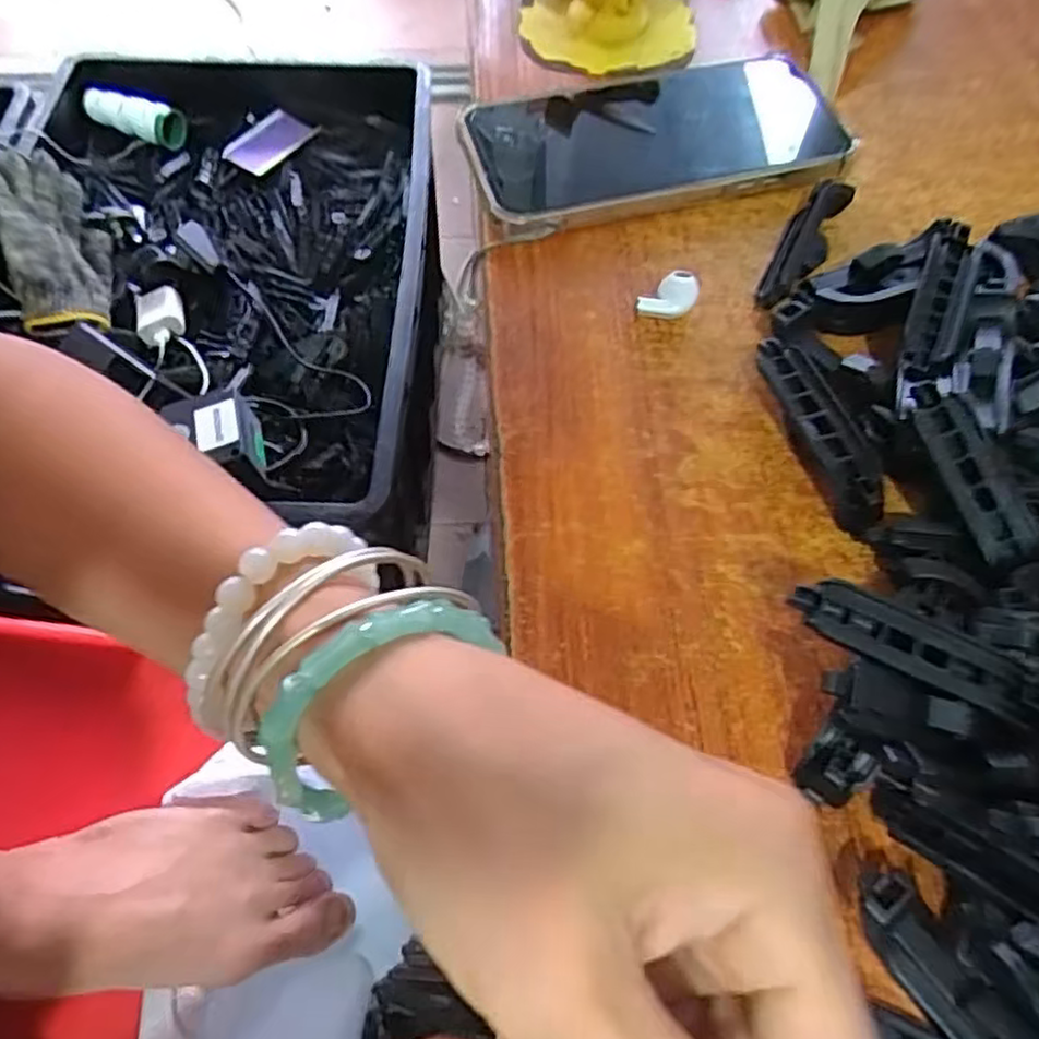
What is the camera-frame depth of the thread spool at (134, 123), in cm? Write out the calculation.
Opposite edges: (81, 100), (187, 133)
Physical size across the view ≈ 12.7 cm
Size in the image = sqrt((187 - 81)^2 + (133 - 100)^2) = 111 px
Focal length ≈ 770 px
Distance from the camera = focal length * physical size / size in the image = 770 * 12.7 / 111 = 88.1 cm
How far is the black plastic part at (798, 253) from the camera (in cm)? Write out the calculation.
Opposite edges: (831, 179), (768, 310)
Physical size across the view ≈ 6.0 cm
Size in the image = sqrt((831 - 768)^2 + (310 - 179)^2) = 145 px
Distance from the camera = focal length * physical size / size in the image = 770 * 6.0 / 145 = 31.9 cm
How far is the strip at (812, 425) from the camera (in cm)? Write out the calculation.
Opposite edges: (772, 336), (877, 525)
Physical size across the view ≈ 7.7 cm
Size in the image = sqrt((877 - 772)^2 + (525 - 336)^2) = 216 px
Distance from the camera = focal length * physical size / size in the image = 770 * 7.7 / 216 = 27.4 cm
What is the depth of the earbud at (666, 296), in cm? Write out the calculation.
Opposite edges: (638, 315), (692, 273)
Physical size across the view ≈ 2.7 cm
Size in the image = sqrt((692 - 638)^2 + (315 - 273)^2) = 68 px
Distance from the camera = focal length * physical size / size in the image = 770 * 2.7 / 68 = 30.6 cm
